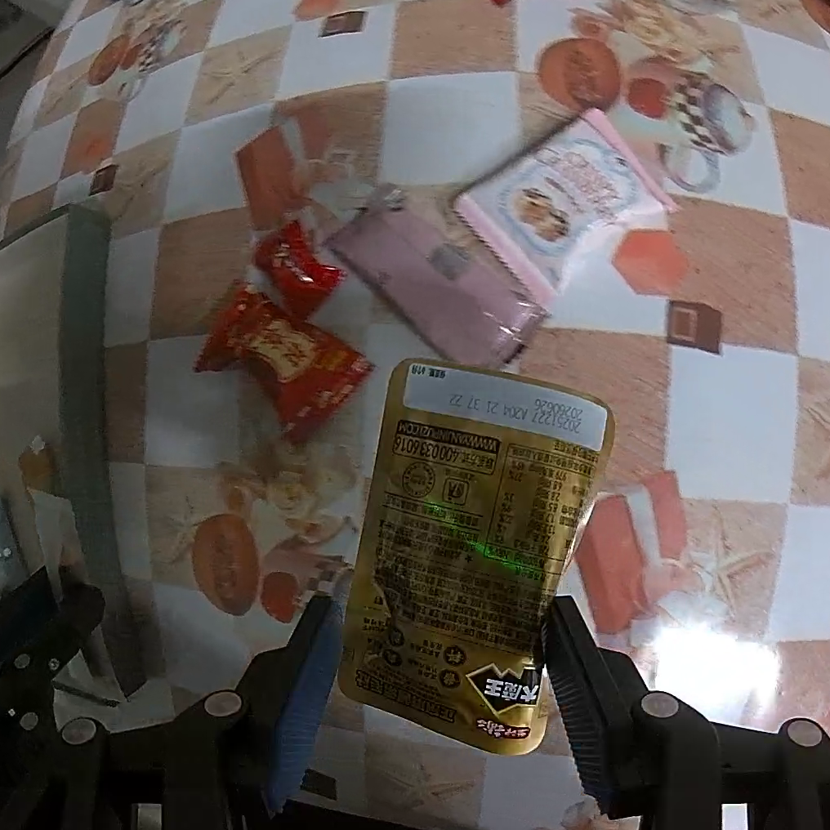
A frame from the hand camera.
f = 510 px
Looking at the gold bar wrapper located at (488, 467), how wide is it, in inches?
1.9in.

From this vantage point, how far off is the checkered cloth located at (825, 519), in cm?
18.8cm.

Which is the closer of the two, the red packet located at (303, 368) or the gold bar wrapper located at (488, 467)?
The gold bar wrapper.

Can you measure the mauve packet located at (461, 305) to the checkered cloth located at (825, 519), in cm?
19.5cm.

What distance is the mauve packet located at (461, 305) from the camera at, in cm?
19.7cm.

